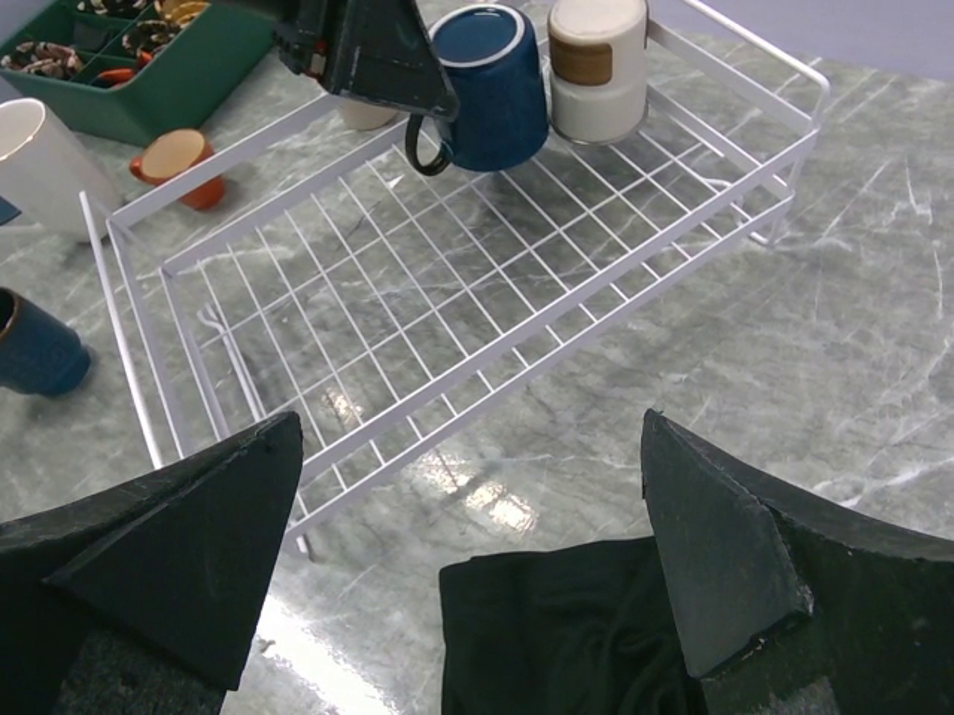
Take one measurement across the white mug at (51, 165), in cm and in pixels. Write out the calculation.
Real size ≈ 7.8 cm
Edge pixels: (11, 203), (78, 140)
Apparent size = sqrt((78 - 11)^2 + (203 - 140)^2) = 92 px
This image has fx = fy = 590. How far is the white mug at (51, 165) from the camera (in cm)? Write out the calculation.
Depth = focal length * real size / apparent size = 590 * 7.8 / 92 = 50.0 cm
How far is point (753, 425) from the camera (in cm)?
36.6
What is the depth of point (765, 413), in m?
0.368
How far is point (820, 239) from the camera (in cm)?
42.3
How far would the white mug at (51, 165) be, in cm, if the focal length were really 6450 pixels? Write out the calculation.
Depth = focal length * real size / apparent size = 6450 * 7.8 / 92 = 546.8 cm
